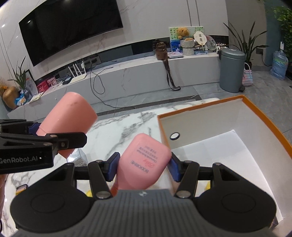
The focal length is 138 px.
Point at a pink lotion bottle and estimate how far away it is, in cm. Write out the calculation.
Pixel: (144, 160)
Edge pixels: (119, 158), (156, 181)
Size in pixels = sqrt((156 - 119)^2 + (181 - 158)^2) = 44 px
Actual size ≈ 3.7 cm
Distance from the camera = focal length * actual size / size in pixels = 138 * 3.7 / 44 = 11.6 cm
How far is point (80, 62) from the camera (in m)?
1.31
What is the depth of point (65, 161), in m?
0.36
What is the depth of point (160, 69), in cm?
120.9
